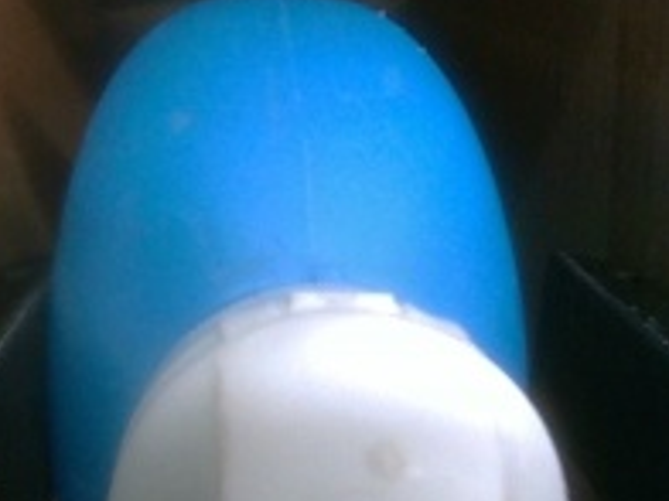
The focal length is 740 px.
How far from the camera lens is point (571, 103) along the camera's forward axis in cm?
12.7

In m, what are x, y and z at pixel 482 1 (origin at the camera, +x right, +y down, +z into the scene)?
(0.030, -0.051, 0.160)

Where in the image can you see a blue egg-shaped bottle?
(291,175)

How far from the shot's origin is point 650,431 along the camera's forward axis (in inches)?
3.11

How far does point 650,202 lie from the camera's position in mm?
93

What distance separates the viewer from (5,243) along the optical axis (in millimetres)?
100

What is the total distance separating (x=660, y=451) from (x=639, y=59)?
0.056m

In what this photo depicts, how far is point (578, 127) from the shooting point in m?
0.125

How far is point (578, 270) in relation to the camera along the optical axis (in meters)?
0.091

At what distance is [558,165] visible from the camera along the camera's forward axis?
0.133 metres

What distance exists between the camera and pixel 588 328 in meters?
0.089

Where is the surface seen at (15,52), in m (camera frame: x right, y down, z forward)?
(-0.054, -0.033, 0.120)

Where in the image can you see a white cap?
(336, 495)
